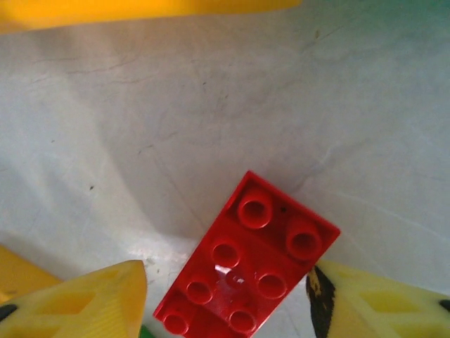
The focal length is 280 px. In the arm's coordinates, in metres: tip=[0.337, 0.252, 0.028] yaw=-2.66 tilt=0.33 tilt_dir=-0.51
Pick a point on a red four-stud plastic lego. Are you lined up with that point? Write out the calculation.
Red four-stud plastic lego: at (264, 241)
Spot straight below the gripper: (226, 274)
Gap right in the image ≈ 0.013 m
Gap up in the image ≈ 0.016 m
Image right, in the arm's axes = (cos(yaw), sin(yaw)) = (cos(-2.66), sin(-2.66)) = (-0.886, -0.463)
Image up, in the arm's axes = (-sin(yaw), cos(yaw)) = (0.463, -0.886)
Move = gap right * image right + gap up * image up = 0.013 * (-0.886, -0.463) + 0.016 * (0.463, -0.886) = (-0.004, -0.020) m
Goal = tip + move = (0.337, 0.252) + (-0.004, -0.020) = (0.333, 0.232) m
Length of the move = sqrt((-0.004)^2 + (-0.020)^2) = 0.02040 m
Lined up (within 0.02 m)? 0.02040 >= 0.02, so no
